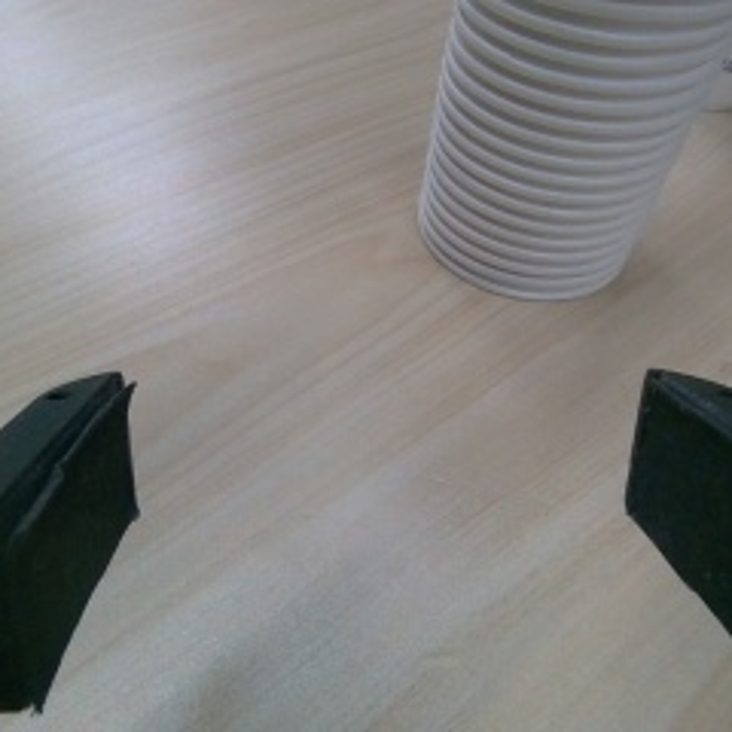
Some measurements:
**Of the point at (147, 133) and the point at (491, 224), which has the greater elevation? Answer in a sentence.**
Of the point at (147, 133) and the point at (491, 224), the point at (491, 224) is higher.

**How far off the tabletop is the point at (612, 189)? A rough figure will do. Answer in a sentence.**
Measured up from the tabletop, the point at (612, 189) is at 0.04 m.

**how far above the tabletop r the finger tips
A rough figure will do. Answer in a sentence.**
The fingertips are 0.06 m off the tabletop.

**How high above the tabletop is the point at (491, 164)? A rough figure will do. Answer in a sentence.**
The point at (491, 164) is 0.04 m above the tabletop.

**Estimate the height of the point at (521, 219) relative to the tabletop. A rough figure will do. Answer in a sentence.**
Relative to the tabletop, the height of the point at (521, 219) is 0.03 m.

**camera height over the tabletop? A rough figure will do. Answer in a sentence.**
The camera is 0.15 m above the tabletop.

